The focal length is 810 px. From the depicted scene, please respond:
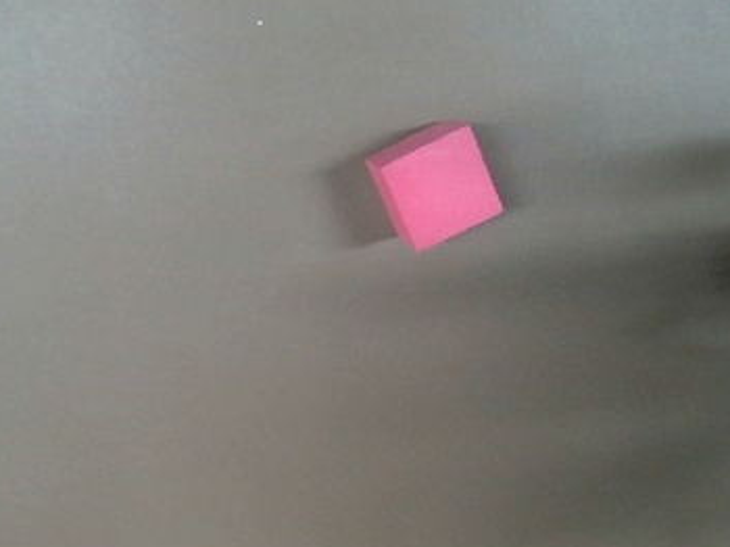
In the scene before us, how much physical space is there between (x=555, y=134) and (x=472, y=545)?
1.032 ft

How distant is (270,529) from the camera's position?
0.608 meters

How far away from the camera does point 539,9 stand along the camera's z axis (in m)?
0.550

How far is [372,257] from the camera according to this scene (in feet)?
1.874

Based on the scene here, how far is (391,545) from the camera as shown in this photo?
62.6 centimetres

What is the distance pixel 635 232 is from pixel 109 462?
0.412 meters

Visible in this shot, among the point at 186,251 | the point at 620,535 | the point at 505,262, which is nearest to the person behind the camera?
the point at 186,251

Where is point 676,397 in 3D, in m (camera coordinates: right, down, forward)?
(0.229, 0.093, 0.631)

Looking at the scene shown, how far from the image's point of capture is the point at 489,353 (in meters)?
0.601

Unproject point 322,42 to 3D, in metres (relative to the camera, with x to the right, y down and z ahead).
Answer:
(-0.029, -0.150, 0.533)

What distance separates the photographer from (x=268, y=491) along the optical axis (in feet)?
1.969

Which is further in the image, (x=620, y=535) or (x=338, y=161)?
(x=620, y=535)

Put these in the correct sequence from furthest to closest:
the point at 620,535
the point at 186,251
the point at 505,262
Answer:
the point at 620,535
the point at 505,262
the point at 186,251

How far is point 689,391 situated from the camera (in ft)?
2.072

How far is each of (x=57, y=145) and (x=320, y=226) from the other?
18.6 centimetres

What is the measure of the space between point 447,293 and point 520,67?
159mm

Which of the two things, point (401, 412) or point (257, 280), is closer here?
point (257, 280)

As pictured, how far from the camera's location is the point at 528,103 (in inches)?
22.19

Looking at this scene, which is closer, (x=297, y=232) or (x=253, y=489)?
(x=297, y=232)

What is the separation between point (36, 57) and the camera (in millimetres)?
507

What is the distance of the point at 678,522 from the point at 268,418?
333mm

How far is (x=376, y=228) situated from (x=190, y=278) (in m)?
0.133

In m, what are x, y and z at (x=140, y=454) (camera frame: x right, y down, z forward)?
(-0.166, 0.134, 0.579)
